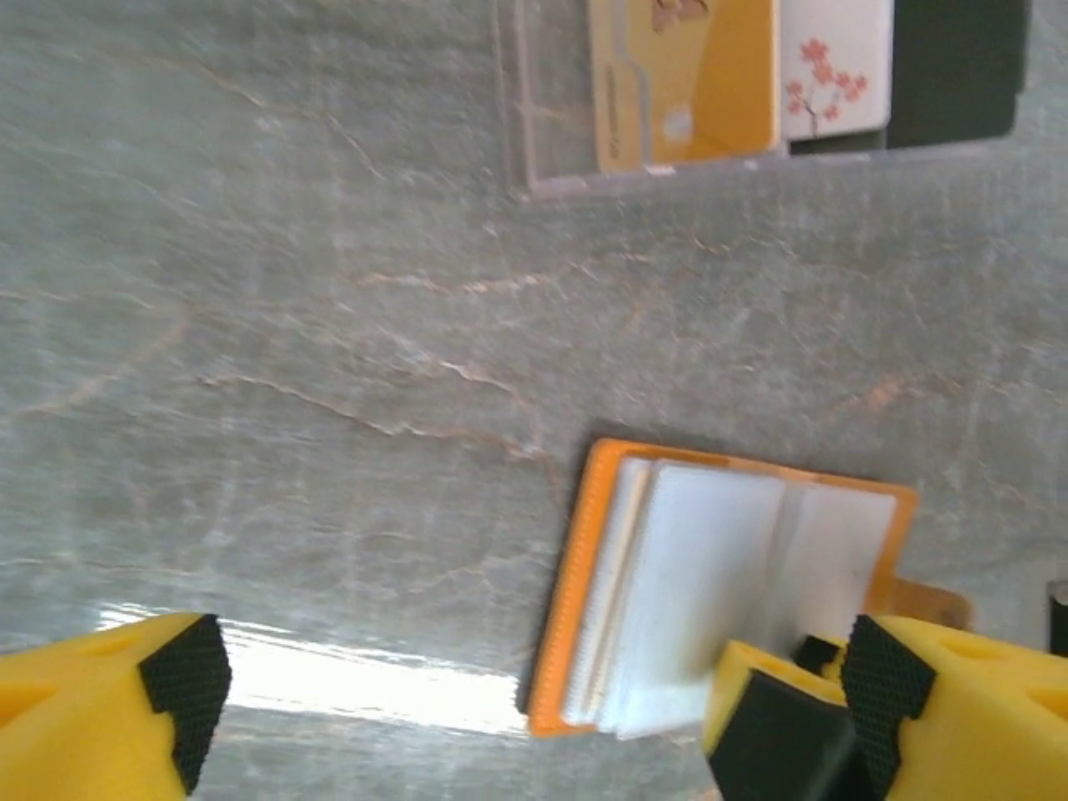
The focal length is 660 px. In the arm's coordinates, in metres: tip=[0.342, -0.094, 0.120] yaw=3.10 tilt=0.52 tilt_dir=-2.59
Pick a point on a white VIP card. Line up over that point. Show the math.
White VIP card: at (836, 40)
Spot straight below the gripper: (377, 468)
Gap right in the image: about 0.110 m
Gap up in the image: about 0.111 m
Image right, in the arm's axes = (cos(yaw), sin(yaw)) = (cos(3.10), sin(3.10)) = (-0.999, 0.042)
Image up, in the arm's axes = (-sin(yaw), cos(yaw)) = (-0.042, -0.999)
Move = gap right * image right + gap up * image up = 0.110 * (-0.999, 0.042) + 0.111 * (-0.042, -0.999) = (-0.115, -0.106) m
New position = tip + move = (0.342, -0.094) + (-0.115, -0.106) = (0.227, -0.200) m
Length of the move = sqrt((-0.115)^2 + (-0.106)^2) = 0.156 m
Lined up before the move (within 0.02 m)? 0.156 >= 0.02, so no
